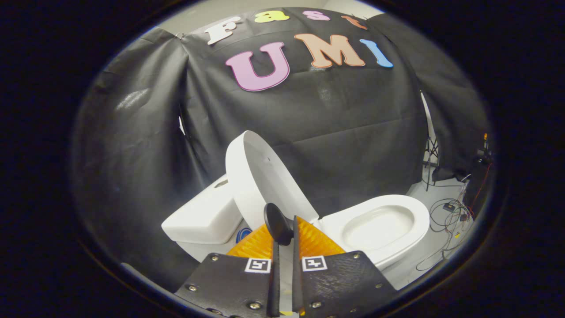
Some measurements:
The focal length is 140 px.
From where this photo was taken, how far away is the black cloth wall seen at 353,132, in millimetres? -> 673
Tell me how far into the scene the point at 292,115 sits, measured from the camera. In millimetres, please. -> 659
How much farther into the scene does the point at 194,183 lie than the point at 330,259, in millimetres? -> 561
